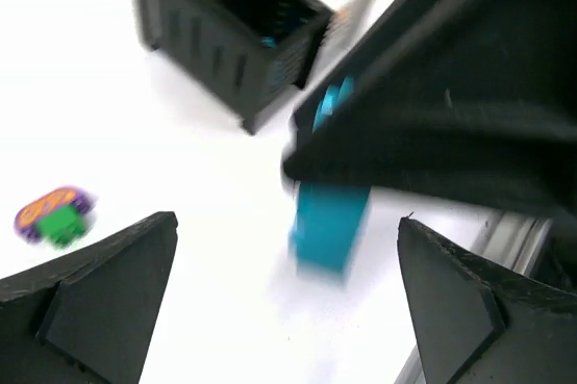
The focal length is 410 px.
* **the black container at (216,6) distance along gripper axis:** 291 mm
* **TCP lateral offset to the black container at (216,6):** 77 mm left
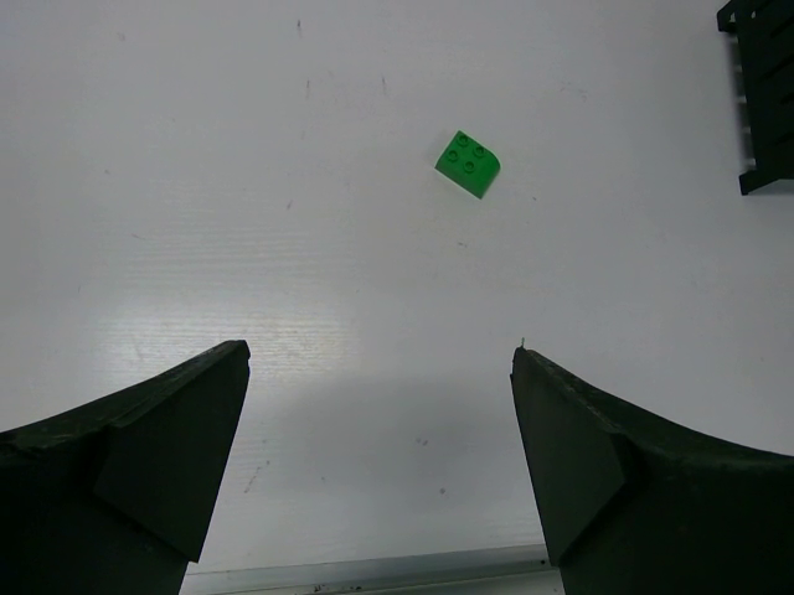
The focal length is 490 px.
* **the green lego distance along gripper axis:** 254 mm
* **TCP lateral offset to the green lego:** 58 mm right
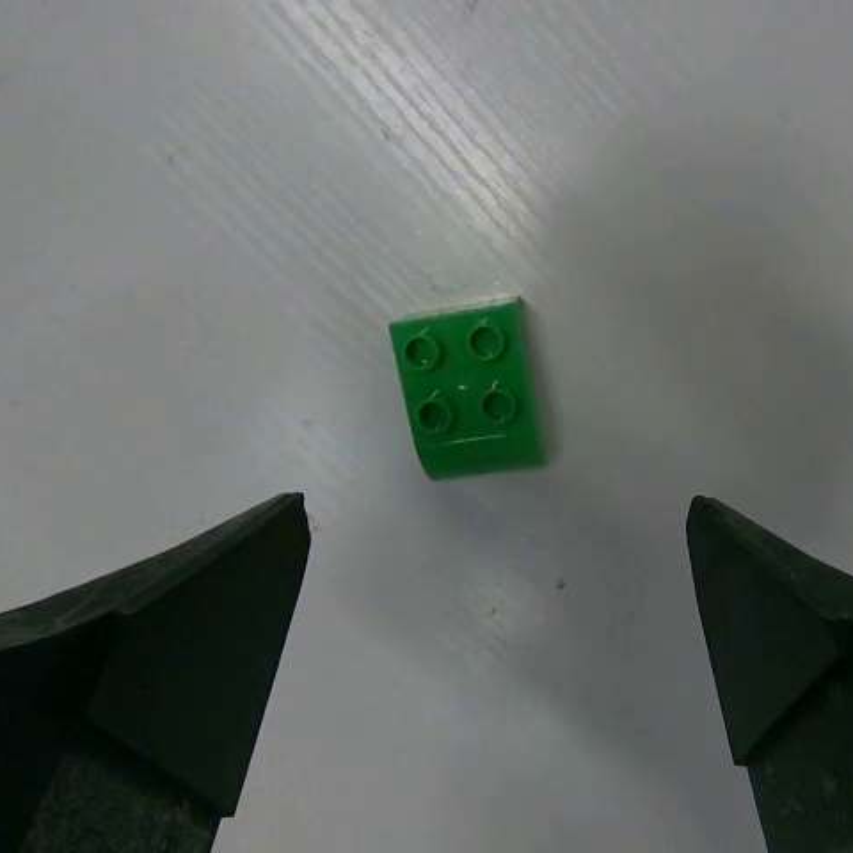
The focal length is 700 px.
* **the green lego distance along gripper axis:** 40 mm
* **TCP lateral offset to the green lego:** 9 mm left
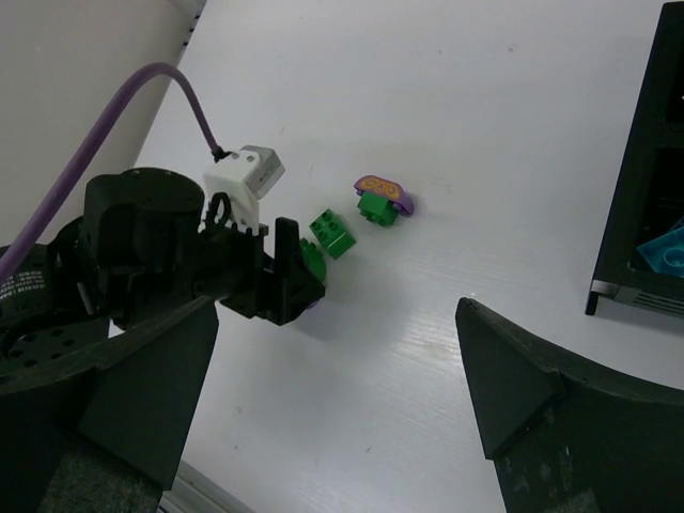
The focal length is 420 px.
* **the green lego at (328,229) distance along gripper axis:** 237 mm
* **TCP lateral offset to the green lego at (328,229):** 21 mm left
